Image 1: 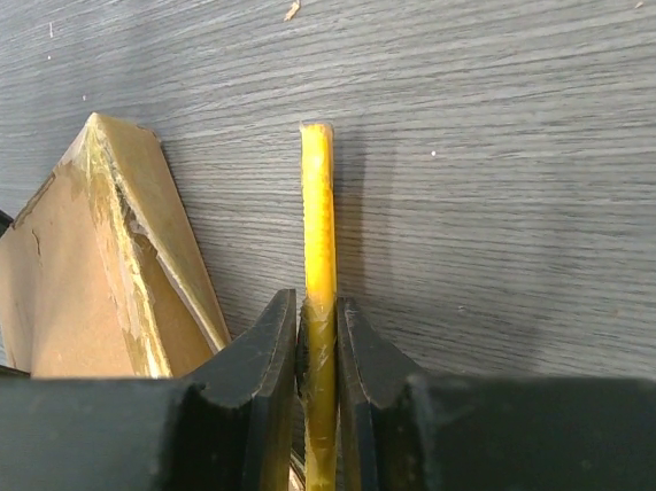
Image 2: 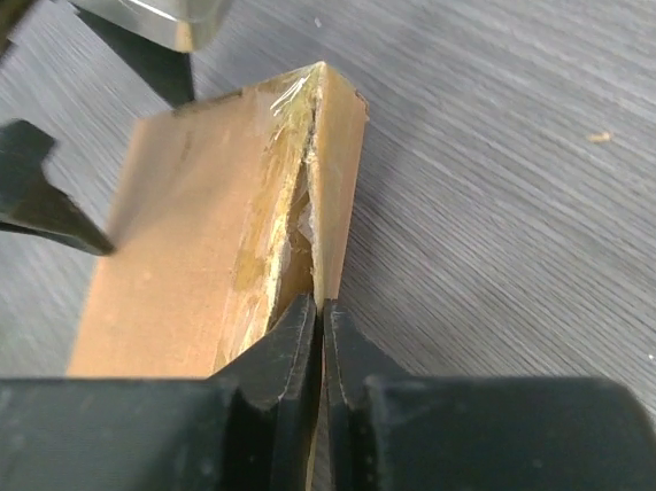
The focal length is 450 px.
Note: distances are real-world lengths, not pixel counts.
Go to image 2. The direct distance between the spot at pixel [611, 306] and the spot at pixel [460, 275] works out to 5.5 cm.
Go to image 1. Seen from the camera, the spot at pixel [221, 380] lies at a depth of 7.9 cm.
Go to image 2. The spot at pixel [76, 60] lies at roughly 31.7 cm from the camera.
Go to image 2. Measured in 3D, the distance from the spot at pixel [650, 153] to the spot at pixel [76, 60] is 34.8 cm.
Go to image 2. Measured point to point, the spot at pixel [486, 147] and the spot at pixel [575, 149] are 3.4 cm apart.
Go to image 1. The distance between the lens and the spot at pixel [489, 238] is 13.1 cm.
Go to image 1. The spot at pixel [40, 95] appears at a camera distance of 29.0 cm.
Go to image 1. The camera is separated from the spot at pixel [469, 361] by 13.2 cm.
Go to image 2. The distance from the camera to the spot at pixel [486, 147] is 19.5 cm.
